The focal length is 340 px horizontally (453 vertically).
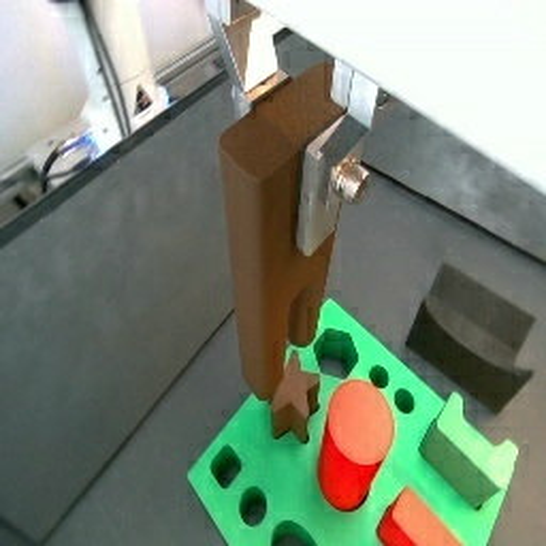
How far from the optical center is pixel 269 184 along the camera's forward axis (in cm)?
12.1

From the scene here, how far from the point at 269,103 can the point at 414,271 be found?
0.442 metres

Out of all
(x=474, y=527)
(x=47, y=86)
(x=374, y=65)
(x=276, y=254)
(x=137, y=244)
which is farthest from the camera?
(x=47, y=86)

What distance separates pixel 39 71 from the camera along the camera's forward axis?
724 millimetres

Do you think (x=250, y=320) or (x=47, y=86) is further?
(x=47, y=86)

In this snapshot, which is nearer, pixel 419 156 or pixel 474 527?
pixel 474 527

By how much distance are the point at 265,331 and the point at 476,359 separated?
0.310 meters

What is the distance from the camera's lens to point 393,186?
61.2 centimetres

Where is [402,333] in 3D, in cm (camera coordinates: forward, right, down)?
(45.8, 18.6, 6.1)

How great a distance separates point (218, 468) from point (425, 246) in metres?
0.404

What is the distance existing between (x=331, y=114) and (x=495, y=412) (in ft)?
1.322

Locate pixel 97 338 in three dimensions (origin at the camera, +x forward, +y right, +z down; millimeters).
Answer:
(381, -195, 54)

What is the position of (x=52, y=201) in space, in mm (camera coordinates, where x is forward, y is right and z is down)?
(359, -232, -60)

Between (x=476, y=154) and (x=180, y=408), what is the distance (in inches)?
21.47

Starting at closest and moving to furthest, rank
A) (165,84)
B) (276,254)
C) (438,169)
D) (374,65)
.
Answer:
1. (374,65)
2. (276,254)
3. (438,169)
4. (165,84)

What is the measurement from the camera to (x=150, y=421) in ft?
1.348

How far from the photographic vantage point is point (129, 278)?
1.320 feet

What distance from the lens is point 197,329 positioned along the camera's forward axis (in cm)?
45.0

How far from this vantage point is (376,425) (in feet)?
0.811

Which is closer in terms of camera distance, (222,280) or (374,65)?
(374,65)

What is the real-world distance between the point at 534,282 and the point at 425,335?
0.716 feet

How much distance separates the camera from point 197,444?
0.394m

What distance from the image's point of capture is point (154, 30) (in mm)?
892
